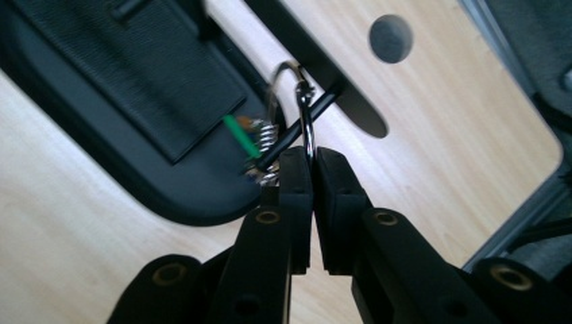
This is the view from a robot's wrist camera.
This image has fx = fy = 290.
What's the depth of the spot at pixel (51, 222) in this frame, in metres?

It's about 0.267 metres away.

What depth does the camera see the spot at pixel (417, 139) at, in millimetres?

That's 319 millimetres.

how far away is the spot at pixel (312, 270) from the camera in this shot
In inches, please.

The depth is 12.3 inches.

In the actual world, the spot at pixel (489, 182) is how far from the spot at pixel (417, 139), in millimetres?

They're about 106 millimetres apart.

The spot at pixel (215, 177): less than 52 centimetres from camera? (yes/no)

yes

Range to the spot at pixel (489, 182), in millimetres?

338 millimetres.

